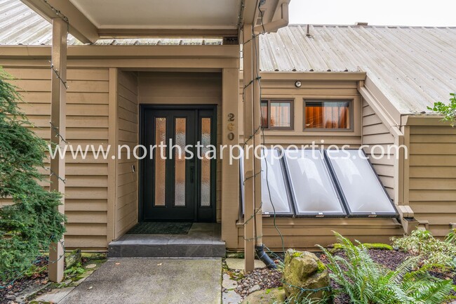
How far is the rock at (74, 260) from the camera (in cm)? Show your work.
Edge pixels: (80, 249), (65, 269)
Real size ~ 28.9 cm
Size in the image = sqrt((80 - 65)**2 + (269 - 249)**2) = 25 px
Focal length ~ 240 px
Depth = focal length * real size / size in the image = 240 * 28.9 / 25 = 277.4 cm
